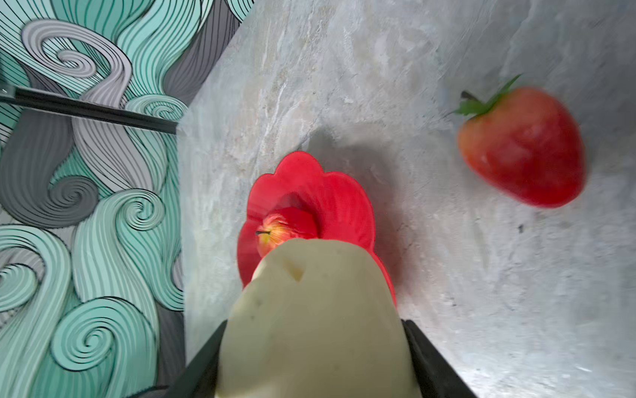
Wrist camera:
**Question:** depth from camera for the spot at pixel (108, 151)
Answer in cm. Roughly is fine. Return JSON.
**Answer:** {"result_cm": 70}

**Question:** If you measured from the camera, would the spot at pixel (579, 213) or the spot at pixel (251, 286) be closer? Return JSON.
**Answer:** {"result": "spot at pixel (251, 286)"}

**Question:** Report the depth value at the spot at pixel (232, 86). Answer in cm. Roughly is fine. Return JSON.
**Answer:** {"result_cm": 52}

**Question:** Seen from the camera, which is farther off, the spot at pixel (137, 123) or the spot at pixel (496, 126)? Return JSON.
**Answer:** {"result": "spot at pixel (137, 123)"}

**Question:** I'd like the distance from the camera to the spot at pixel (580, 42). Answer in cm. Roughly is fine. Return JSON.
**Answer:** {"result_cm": 16}

